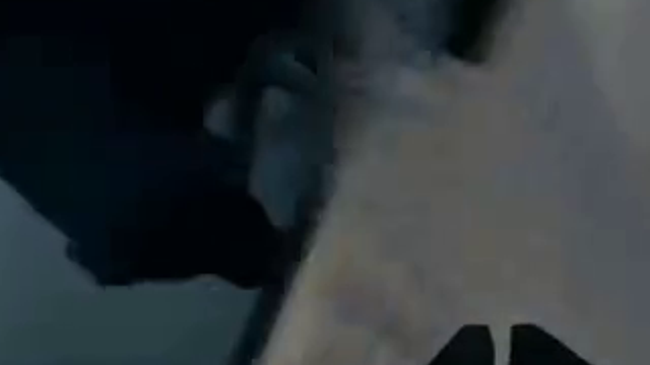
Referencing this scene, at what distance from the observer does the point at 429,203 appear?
349 mm

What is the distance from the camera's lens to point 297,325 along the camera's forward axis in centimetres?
37.7

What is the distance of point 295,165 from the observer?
0.404 metres

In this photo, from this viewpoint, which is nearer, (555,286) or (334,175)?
(555,286)

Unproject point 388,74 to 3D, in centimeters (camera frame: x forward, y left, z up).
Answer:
(38.2, -3.8, 6.2)

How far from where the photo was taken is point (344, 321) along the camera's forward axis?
36.1 cm

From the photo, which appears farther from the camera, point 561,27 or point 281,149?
point 281,149

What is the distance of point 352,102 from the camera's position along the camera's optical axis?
15.43 inches

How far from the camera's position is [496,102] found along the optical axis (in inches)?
13.42

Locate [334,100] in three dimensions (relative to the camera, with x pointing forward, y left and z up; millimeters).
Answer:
(399, -7, 48)

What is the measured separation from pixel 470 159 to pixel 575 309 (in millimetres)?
96

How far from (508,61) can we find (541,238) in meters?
0.097

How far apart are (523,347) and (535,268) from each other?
23.1 centimetres

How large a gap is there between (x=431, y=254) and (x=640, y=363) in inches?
4.64

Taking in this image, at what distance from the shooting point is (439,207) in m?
0.345

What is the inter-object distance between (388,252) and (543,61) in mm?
129

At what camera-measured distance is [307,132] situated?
0.404m

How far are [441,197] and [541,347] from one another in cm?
26.1

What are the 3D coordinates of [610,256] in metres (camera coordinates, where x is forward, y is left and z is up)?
(0.290, -0.133, -0.034)

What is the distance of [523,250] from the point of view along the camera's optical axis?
12.36 inches
